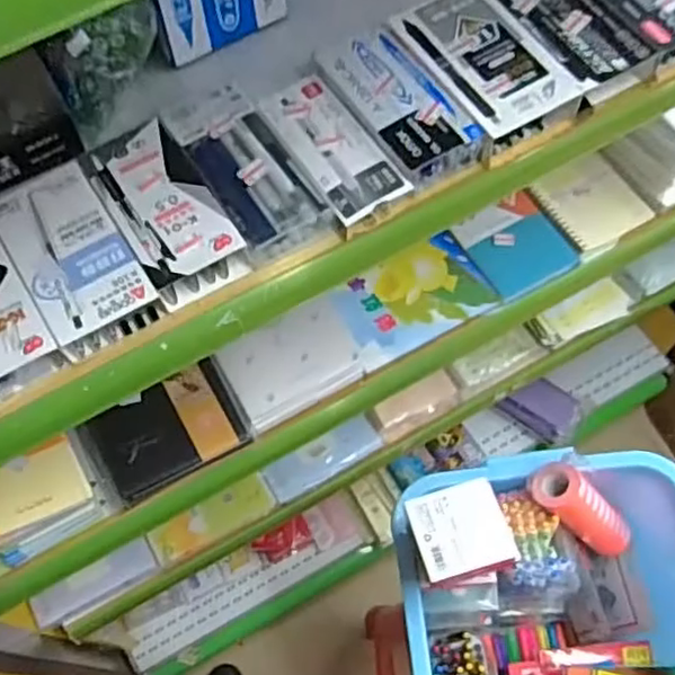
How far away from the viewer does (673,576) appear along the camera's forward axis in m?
0.807

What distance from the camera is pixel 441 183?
571 mm

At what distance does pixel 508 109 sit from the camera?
0.579 metres

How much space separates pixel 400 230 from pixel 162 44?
0.255 metres

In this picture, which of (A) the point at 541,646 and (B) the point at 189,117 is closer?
(B) the point at 189,117

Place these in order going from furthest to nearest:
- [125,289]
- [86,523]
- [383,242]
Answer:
[86,523]
[383,242]
[125,289]

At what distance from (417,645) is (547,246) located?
489mm

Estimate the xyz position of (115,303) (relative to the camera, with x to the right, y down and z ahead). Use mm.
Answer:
(-156, -19, 504)

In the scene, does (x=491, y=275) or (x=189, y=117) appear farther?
(x=491, y=275)

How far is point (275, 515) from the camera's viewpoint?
1.019m

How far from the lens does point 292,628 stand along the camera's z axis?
140.4 centimetres

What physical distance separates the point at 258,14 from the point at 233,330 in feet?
0.948

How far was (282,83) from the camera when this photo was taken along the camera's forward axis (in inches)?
24.26

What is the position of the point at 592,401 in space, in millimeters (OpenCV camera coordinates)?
(514, 143, 1450)

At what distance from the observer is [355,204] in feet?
1.815

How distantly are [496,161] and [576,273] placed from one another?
329 millimetres

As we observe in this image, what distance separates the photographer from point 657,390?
1.522m

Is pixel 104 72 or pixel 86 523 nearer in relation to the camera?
pixel 104 72

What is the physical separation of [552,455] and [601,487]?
219 mm

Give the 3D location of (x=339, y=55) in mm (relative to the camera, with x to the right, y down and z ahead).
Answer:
(0, -216, 617)

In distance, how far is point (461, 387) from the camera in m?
1.087

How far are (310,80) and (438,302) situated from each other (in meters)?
0.310

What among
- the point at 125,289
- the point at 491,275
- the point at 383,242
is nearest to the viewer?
the point at 125,289
